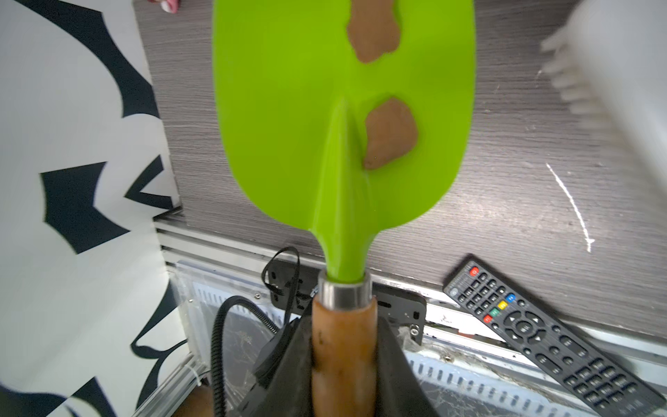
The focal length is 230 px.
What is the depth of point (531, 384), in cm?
23.7
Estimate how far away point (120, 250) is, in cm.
32.3
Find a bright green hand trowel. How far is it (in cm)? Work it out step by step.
Pixel: (297, 93)
Edge pixels: (222, 141), (466, 141)
Span in the image = 466 - 222 = 244 px
True span: about 6.7 cm
Distance = focal length * true span / span in the image = 230 * 6.7 / 244 = 6.3 cm
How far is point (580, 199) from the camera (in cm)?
17.6
